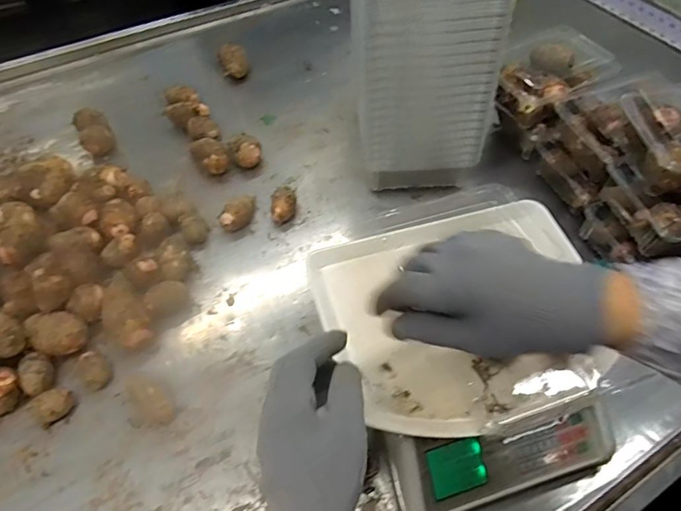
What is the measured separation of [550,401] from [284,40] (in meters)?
0.891

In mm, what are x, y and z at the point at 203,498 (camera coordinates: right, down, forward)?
(-146, 260, 502)

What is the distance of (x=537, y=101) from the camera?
0.688m

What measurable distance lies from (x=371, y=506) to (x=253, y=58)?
847 millimetres

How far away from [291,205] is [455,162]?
0.822 feet

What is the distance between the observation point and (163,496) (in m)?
0.503

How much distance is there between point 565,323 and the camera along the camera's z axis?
0.298 meters

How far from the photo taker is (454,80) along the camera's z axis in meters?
0.606

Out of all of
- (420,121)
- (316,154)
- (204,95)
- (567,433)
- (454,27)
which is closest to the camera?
(567,433)

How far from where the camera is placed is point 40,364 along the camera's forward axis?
0.554 meters

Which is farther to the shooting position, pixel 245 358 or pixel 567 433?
pixel 245 358

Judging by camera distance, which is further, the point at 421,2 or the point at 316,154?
the point at 316,154

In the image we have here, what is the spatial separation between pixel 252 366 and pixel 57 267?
0.280 metres

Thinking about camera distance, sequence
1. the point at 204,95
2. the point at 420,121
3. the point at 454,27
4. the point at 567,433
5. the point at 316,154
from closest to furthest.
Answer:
the point at 567,433
the point at 454,27
the point at 420,121
the point at 316,154
the point at 204,95

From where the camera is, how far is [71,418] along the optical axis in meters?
0.545

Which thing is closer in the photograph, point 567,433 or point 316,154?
point 567,433

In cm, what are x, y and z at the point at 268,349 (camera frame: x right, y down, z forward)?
(-9.1, 11.8, 59.0)

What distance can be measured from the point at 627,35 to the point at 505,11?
2.157 feet

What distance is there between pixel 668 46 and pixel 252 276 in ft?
3.119

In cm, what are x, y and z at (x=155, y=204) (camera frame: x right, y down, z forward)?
(-26.4, -7.3, 67.0)

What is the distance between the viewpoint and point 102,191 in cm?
70.5

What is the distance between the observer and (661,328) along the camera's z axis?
27.9cm

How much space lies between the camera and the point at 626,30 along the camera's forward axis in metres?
1.005
